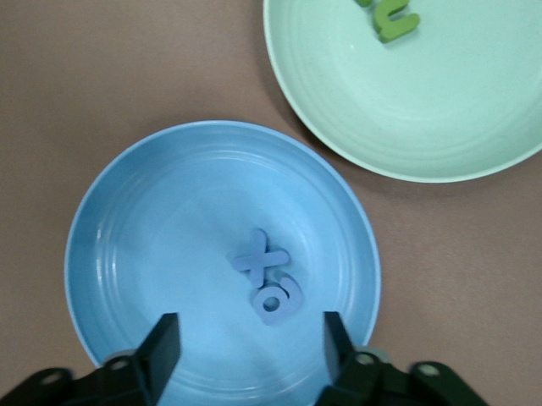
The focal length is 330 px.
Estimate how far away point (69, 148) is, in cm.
23.4
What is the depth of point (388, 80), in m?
0.214
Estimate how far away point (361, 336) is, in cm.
20.9
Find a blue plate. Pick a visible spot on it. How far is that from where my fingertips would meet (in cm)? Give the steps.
Where the fingertips would meet: at (251, 323), depth ≈ 16.4 cm
Blue plate: at (128, 219), depth ≈ 22.7 cm
Ahead = object depth − fingertip depth = 22.7 − 16.4 = 6.3 cm
Right of the fingertips ≈ -9.0 cm
Down from the fingertips ≈ -4.9 cm
Straight-line distance = √(ahead² + right² + down²) = √(6.3² + (-9.0)² + (-4.9)²) = 12.0 cm
